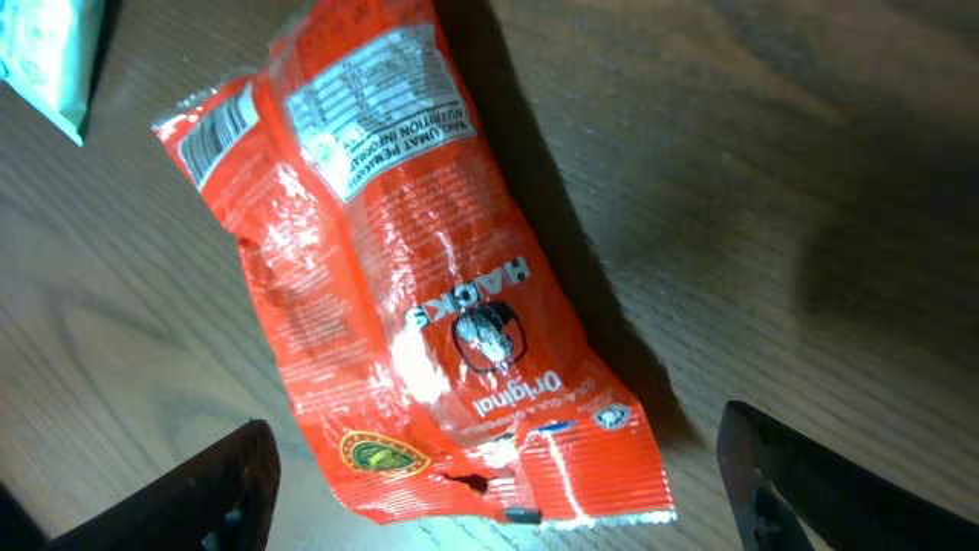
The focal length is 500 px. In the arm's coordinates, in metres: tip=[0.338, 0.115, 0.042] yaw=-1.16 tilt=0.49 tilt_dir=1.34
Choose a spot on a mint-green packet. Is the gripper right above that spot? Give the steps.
Mint-green packet: at (49, 28)
Going straight down, the gripper lands at: (533, 399)
Error right in the picture: about -0.199 m
Error up in the picture: about 0.114 m
Picture right, in the arm's axes = (cos(yaw), sin(yaw)) = (cos(-1.16), sin(-1.16)) = (0.399, -0.917)
Picture up, in the arm's axes = (-sin(yaw), cos(yaw)) = (0.917, 0.399)
Move = error right * picture right + error up * picture up = -0.199 * (0.399, -0.917) + 0.114 * (0.917, 0.399) = (0.025, 0.228) m
Goal = tip + move = (0.338, 0.115) + (0.025, 0.228) = (0.363, 0.343) m
Length of the move = sqrt(0.025^2 + 0.228^2) = 0.229 m
Lined up (within 0.02 m)? 0.229 >= 0.02, so no
